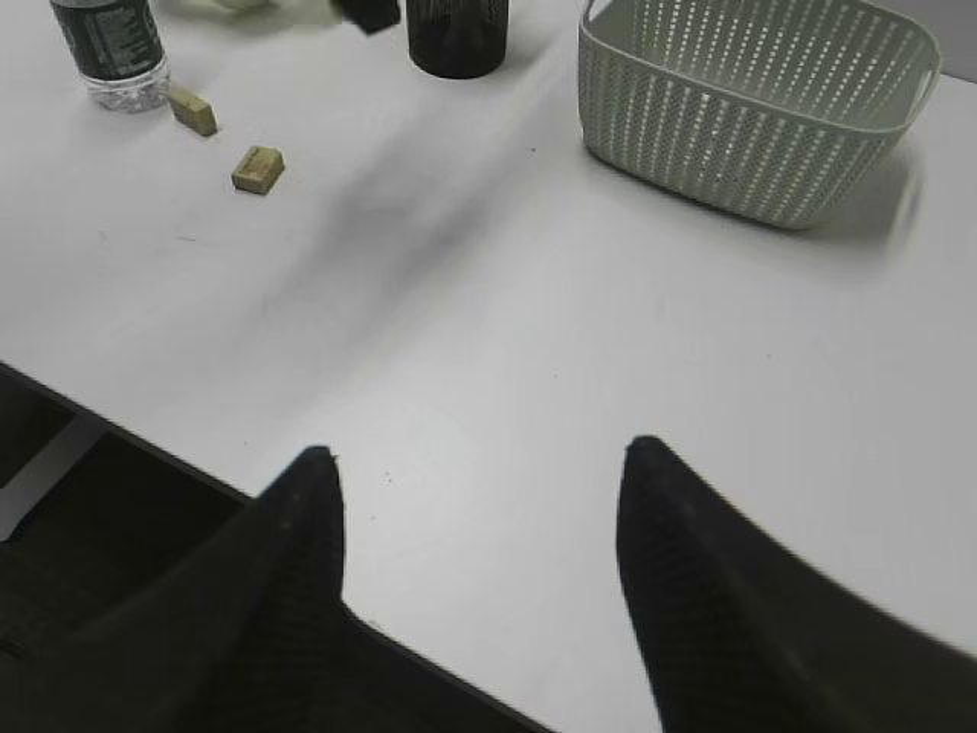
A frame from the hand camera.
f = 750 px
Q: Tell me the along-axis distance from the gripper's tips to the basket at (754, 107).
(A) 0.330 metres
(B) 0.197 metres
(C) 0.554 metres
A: (A) 0.330 metres
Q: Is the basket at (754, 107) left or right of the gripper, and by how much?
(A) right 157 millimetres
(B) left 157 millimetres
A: (A) right 157 millimetres
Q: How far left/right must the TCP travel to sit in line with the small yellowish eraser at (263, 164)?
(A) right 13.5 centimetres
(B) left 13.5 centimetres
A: (B) left 13.5 centimetres
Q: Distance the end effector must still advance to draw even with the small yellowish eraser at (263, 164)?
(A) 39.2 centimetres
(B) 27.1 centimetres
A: (A) 39.2 centimetres
